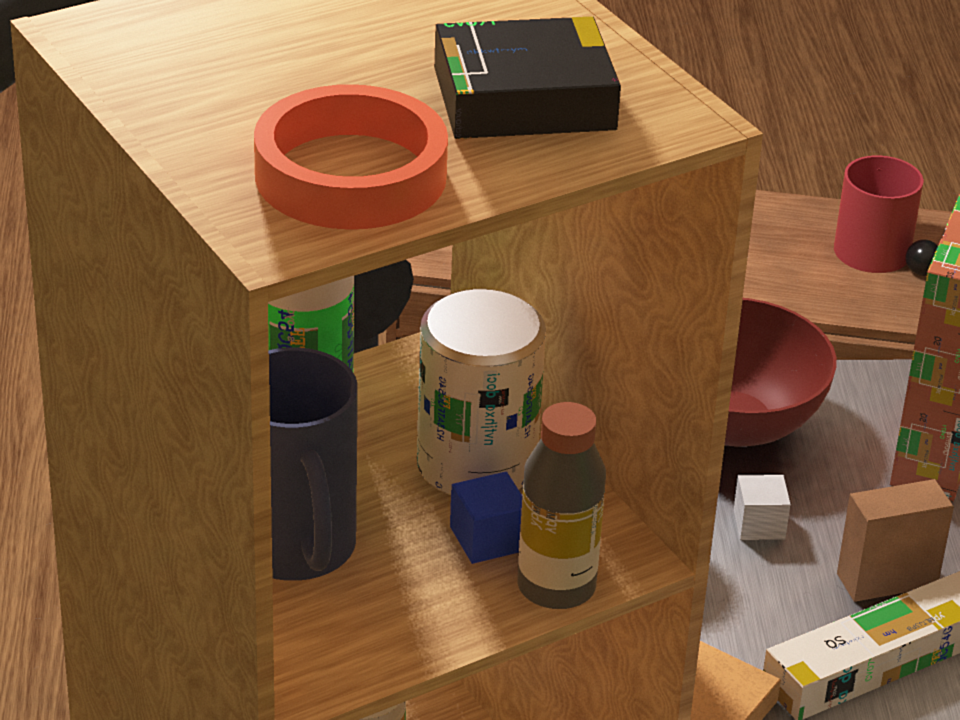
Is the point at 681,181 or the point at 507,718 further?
the point at 507,718

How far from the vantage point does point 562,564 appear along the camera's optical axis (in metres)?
1.43

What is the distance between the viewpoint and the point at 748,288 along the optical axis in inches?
114.97

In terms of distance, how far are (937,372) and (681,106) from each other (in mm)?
702

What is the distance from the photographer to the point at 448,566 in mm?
1472

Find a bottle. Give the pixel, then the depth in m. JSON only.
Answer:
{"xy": [562, 510], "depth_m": 1.401}

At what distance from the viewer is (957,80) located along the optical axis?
13.557 feet

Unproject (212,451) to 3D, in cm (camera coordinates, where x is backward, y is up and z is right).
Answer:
(-127.8, -4.7, -13.6)

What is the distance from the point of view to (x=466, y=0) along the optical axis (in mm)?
1397

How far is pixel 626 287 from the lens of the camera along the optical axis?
1446mm

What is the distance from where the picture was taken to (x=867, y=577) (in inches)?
75.14

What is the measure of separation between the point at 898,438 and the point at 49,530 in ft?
4.78

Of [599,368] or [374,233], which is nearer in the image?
[374,233]

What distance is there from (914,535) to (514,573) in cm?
52.6

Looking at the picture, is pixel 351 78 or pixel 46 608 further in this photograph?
pixel 46 608

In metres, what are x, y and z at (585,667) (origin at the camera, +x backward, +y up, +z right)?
(-1.638, -0.200, 0.069)

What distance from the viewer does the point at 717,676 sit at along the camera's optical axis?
1.82m

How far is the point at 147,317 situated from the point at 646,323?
299 millimetres
